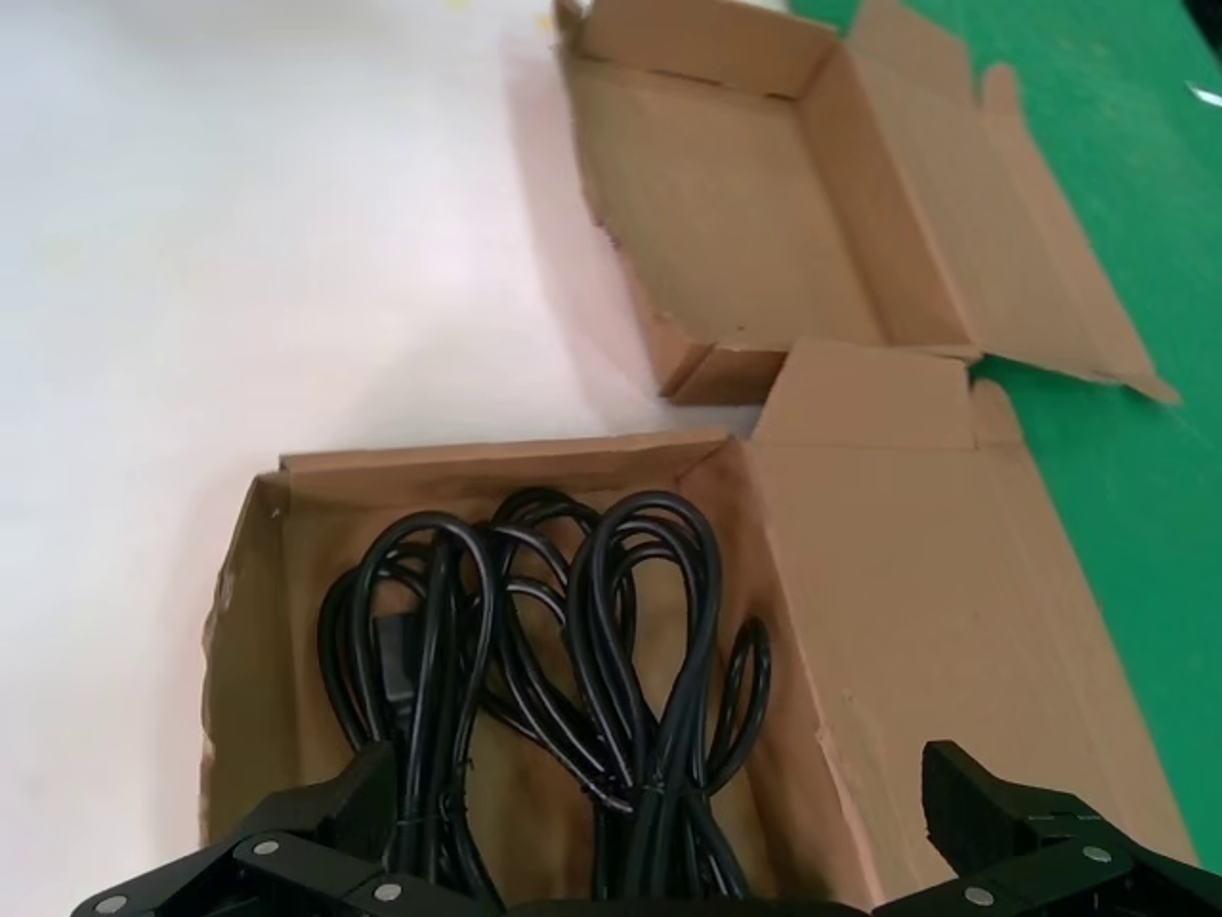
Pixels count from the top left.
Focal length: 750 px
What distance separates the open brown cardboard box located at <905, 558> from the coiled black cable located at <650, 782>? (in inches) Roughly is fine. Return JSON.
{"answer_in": 7}
